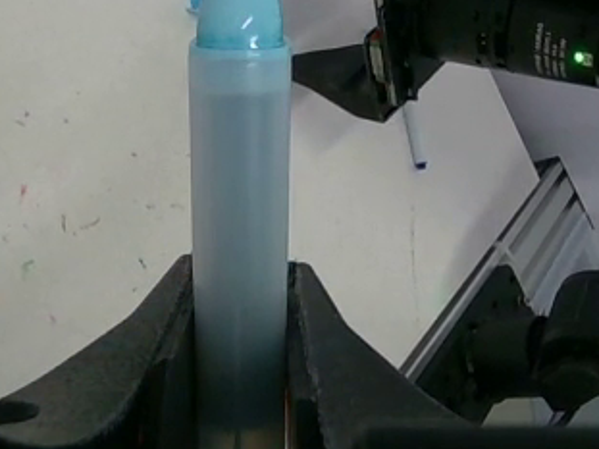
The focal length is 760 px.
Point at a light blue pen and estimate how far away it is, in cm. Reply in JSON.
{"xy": [237, 54], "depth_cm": 10.0}
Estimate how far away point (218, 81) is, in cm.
10.1
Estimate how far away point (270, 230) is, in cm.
11.0
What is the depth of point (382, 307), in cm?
56.3
